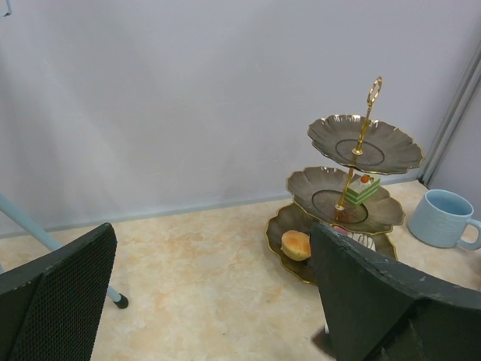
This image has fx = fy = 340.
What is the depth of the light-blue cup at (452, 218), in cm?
71.7
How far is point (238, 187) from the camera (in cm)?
80.7
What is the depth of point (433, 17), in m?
0.68
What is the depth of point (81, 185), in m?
0.70
